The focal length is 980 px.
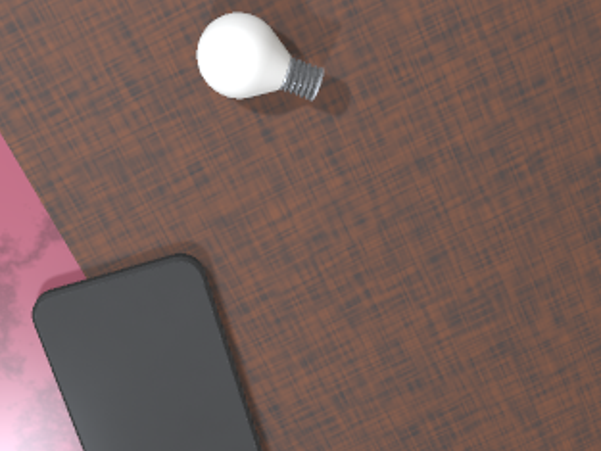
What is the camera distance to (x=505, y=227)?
1.392 feet

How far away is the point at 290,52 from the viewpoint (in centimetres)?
39.6

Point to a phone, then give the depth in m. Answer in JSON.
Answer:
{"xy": [164, 421], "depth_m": 0.423}

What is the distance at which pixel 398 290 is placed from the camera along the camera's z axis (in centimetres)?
42.7

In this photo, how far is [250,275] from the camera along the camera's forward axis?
419 mm

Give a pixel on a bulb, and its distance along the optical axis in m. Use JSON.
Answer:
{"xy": [252, 60], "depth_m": 0.364}

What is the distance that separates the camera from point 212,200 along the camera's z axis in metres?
0.408
